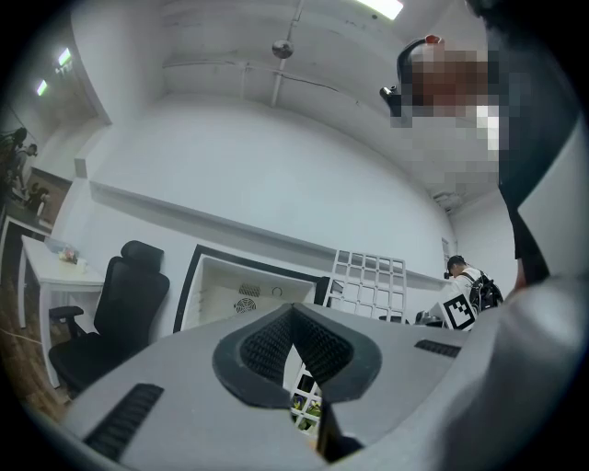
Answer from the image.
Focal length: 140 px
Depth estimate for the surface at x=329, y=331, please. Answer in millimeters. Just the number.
67
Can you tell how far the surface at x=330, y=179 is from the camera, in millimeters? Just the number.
1253
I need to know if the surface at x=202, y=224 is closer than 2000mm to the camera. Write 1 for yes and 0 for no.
1
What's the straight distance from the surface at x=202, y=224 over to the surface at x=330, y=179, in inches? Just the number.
46.5
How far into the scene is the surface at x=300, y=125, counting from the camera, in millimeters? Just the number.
1394
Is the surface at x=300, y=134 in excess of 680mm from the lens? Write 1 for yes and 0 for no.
1
